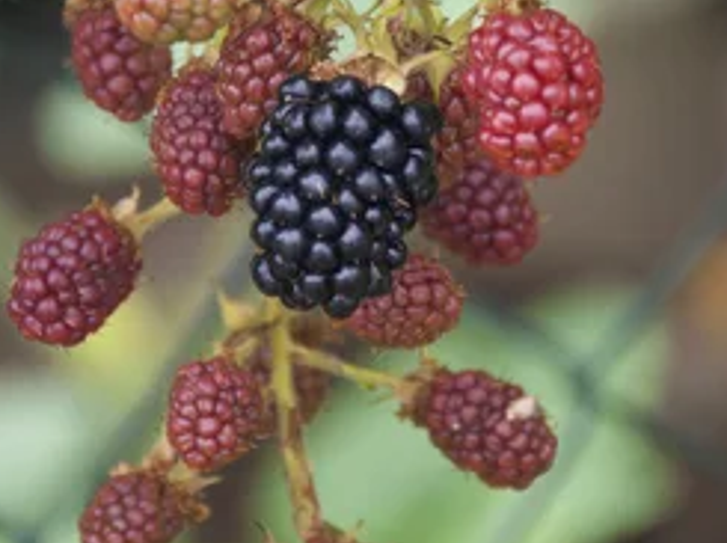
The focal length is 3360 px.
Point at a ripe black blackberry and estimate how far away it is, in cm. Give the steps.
Position in the image: (336, 191)
Edge pixels: (304, 307), (366, 84)
Size in pixels = sqrt((366 - 304)**2 + (307 - 84)**2) = 231 px
True size ~ 2.4 cm
Depth = focal length * true size / size in pixels = 3360 * 2.4 / 231 = 34.9 cm
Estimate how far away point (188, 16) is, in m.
0.349
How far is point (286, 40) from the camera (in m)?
0.360
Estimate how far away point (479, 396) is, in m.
0.387
